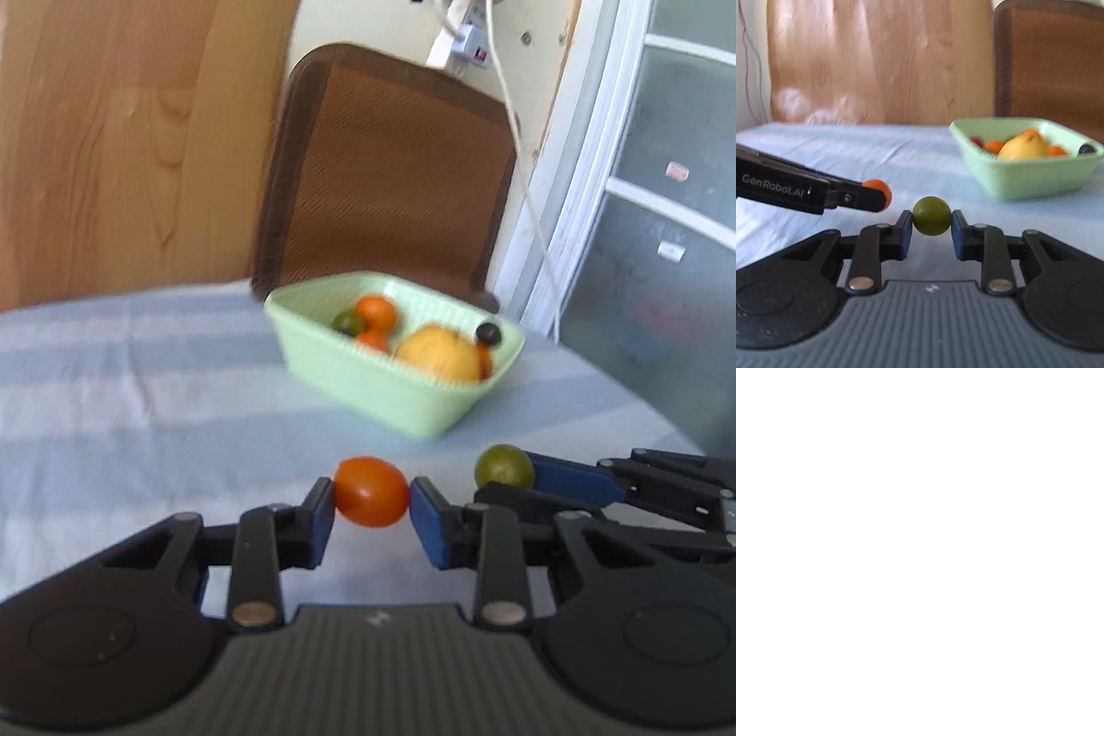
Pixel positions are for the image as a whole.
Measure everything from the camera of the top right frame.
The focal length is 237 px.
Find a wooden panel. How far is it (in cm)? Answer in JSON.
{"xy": [879, 46], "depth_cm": 53.3}
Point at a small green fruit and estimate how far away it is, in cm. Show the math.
Location: (932, 215)
Endpoints: (932, 196), (932, 235)
Span in pixels = 235 − 196 = 39 px
Actual span ≈ 2.4 cm
Depth = focal length × actual span ÷ span in pixels = 237 × 2.4 ÷ 39 = 14.6 cm
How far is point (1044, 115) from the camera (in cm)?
46.0
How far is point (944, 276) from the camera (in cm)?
15.7
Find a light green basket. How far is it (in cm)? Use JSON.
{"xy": [1024, 182], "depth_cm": 22.0}
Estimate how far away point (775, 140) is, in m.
0.490
